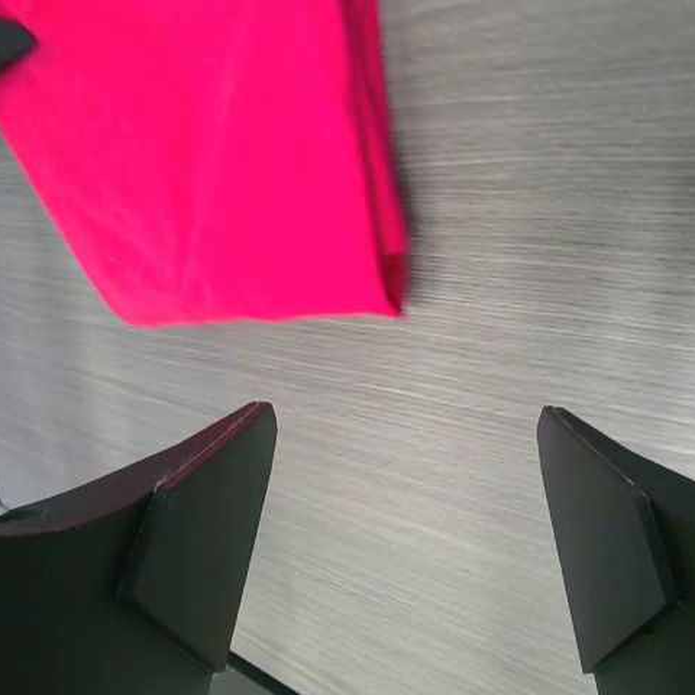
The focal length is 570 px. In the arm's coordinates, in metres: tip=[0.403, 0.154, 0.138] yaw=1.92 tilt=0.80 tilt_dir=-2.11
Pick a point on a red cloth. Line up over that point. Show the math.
Red cloth: pixel (200, 144)
Going straight down, the gripper lands at: (562, 322)
Error right in the picture ≈ -0.191 m
Error up in the picture ≈ 0.078 m
Picture right, in the arm's axes = (cos(yaw), sin(yaw)) = (cos(1.92), sin(1.92)) = (-0.342, 0.940)
Picture up, in the arm's axes = (-sin(yaw), cos(yaw)) = (-0.940, -0.342)
Move = error right * picture right + error up * picture up = -0.191 * (-0.342, 0.940) + 0.078 * (-0.940, -0.342) = (-0.008, -0.206) m
New position = tip + move = (0.403, 0.154) + (-0.008, -0.206) = (0.395, -0.052) m
Length of the move = sqrt((-0.008)^2 + (-0.206)^2) = 0.206 m
Lined up before the move (within 0.02 m)? 0.206 >= 0.02, so no
